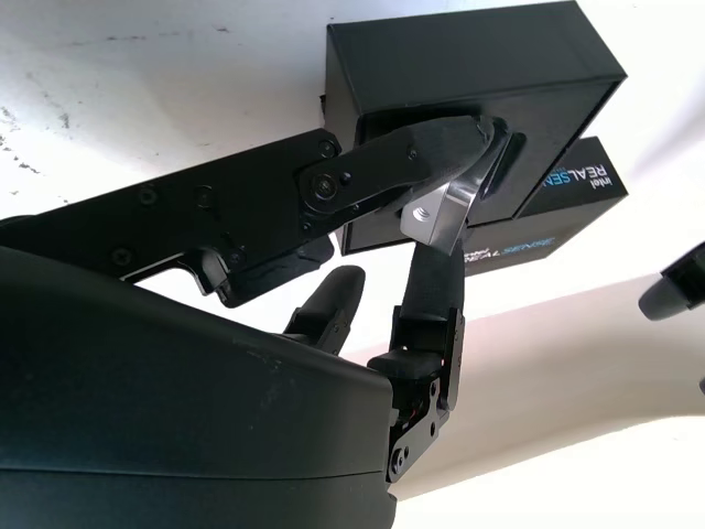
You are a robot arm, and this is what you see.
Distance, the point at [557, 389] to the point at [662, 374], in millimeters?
266 millimeters.

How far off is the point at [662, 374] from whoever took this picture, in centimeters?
110.4 centimeters.

